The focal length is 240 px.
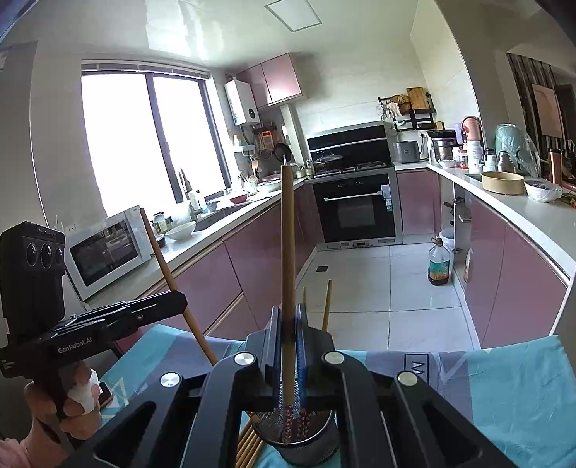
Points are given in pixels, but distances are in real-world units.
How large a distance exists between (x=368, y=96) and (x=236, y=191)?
174.3cm

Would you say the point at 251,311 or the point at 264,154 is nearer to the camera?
the point at 251,311

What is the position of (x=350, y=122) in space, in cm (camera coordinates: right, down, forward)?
(68.9, -125.0, 237.2)

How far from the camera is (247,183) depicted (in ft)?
7.261

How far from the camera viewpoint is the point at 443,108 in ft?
5.397

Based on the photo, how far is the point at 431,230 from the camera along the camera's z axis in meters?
1.989

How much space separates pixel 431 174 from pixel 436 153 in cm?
25.2

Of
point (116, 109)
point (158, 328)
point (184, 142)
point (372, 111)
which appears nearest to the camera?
point (158, 328)

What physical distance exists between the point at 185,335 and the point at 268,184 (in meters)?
1.713

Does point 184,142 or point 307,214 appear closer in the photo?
point 184,142

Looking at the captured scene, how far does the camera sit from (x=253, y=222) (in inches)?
57.06

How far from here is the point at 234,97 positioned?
7.033 ft

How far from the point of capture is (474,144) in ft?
3.558

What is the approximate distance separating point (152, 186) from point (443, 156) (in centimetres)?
218.9

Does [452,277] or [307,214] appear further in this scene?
[307,214]

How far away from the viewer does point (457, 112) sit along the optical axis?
1339 mm

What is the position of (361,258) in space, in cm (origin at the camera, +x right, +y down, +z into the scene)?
(68.5, 21.9, 214.5)

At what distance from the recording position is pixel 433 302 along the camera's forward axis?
1.297 m

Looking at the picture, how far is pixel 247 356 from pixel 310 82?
2900mm

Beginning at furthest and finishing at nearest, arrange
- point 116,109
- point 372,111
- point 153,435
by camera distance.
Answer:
point 372,111, point 116,109, point 153,435

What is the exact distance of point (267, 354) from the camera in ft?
0.255

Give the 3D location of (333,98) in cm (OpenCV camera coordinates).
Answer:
(50.4, -153.2, 233.4)

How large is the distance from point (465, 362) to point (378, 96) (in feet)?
8.698
